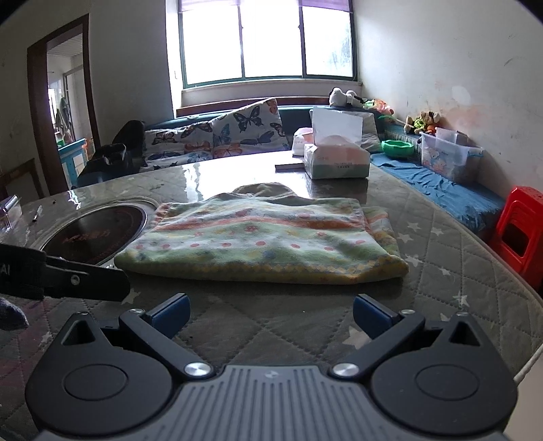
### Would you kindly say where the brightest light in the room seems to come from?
The window at the back.

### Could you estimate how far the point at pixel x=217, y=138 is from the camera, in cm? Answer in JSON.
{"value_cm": 188.7}

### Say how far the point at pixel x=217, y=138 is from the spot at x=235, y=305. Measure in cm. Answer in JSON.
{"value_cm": 190.4}

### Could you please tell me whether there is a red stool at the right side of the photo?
Yes, there is.

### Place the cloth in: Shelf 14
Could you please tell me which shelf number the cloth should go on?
The cloth should go on shelf 14.

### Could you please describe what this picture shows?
A black gripper reaches over a dark speckled surface with a striped folded cloth on it, in a room with patterned cushions, a window and assorted items in the background.

